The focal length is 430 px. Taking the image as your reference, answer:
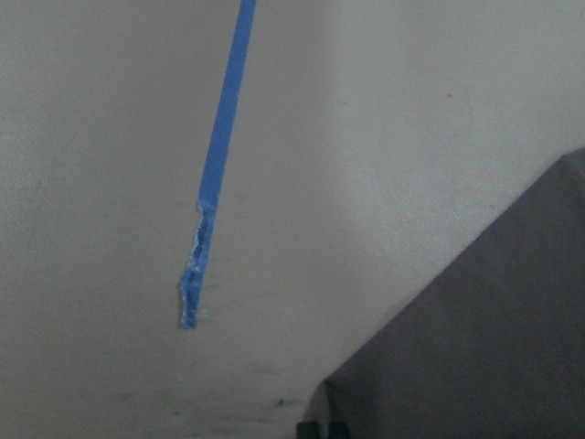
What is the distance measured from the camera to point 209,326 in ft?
0.576

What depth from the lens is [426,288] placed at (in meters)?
0.187

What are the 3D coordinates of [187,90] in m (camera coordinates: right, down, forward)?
(-0.058, -0.072, 0.234)

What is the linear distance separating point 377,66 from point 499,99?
71mm

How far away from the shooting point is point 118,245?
0.190 metres

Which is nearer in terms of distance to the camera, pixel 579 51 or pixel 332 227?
pixel 332 227

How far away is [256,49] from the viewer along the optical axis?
0.250 meters

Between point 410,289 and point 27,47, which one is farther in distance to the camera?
point 27,47

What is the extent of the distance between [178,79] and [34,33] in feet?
0.312

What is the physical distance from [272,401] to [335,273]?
0.194 feet

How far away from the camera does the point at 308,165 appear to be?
215mm

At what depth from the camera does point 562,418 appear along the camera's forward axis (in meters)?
0.161

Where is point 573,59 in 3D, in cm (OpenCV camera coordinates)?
(17.2, -9.9, 25.8)

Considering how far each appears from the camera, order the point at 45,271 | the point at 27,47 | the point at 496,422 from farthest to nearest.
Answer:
1. the point at 27,47
2. the point at 45,271
3. the point at 496,422

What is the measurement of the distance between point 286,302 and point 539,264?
117mm

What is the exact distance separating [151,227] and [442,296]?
0.134 metres

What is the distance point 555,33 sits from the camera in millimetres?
269

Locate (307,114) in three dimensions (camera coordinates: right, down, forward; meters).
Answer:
(0.008, -0.058, 0.229)

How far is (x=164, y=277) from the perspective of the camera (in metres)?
0.185

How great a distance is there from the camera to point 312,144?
0.220 metres

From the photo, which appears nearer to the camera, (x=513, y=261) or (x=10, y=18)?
(x=513, y=261)

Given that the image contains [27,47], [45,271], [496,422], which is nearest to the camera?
[496,422]

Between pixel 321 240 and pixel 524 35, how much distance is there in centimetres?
19.6
